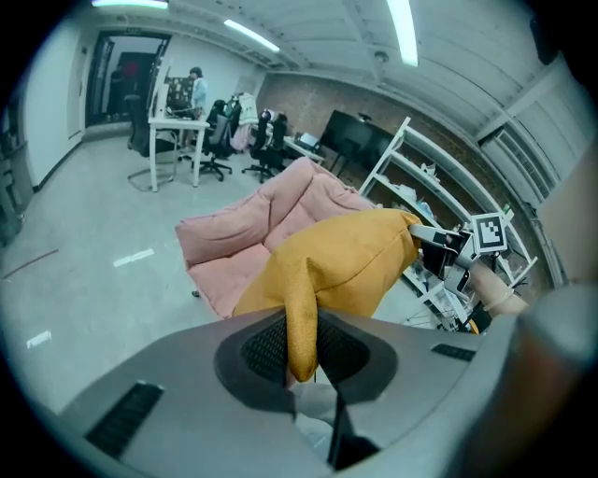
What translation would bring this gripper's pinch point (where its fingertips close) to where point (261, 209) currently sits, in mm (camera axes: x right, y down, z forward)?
(-192, -178, 519)

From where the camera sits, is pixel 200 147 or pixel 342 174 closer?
pixel 200 147

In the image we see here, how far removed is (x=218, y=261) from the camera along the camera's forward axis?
20.02 inches

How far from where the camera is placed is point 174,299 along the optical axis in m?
0.653

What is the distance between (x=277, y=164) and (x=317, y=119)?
1565 mm

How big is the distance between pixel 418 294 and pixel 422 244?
2615 millimetres

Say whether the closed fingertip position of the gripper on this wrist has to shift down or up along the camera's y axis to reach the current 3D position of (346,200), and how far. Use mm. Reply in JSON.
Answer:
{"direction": "up", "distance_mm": 231}

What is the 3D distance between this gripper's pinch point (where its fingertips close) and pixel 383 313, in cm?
173.9

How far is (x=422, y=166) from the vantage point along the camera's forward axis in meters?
1.621

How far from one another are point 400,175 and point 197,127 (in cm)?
298.8

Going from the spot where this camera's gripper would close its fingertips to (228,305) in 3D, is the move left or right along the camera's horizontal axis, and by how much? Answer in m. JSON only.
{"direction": "left", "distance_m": 0.274}

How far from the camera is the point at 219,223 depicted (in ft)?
1.572

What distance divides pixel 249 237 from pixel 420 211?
85.74 inches

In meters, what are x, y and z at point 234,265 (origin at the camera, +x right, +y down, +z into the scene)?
(-0.277, 0.121, 0.554)

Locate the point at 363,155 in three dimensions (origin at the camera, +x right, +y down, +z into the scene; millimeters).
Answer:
(1033, -1366, 2075)

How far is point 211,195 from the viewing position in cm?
150.0

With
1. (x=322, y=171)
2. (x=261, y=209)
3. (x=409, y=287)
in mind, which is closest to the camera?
(x=261, y=209)

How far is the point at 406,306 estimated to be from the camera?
1609mm

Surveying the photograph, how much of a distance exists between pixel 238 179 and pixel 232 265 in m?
1.946

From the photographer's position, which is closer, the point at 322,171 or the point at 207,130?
the point at 322,171

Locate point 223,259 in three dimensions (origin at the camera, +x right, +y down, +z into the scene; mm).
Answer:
(-316, 92, 533)

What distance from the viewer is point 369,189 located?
2.449m

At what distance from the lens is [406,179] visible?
2053mm

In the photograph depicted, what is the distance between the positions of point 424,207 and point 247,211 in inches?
88.55

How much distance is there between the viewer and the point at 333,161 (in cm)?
273.2

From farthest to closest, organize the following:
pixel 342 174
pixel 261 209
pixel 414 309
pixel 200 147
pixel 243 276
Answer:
pixel 342 174
pixel 414 309
pixel 200 147
pixel 261 209
pixel 243 276

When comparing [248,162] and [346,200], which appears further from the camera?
[248,162]
